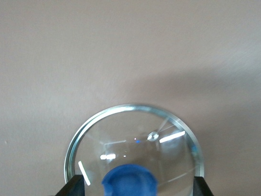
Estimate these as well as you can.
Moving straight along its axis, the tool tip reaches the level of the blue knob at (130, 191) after 1.5 cm.
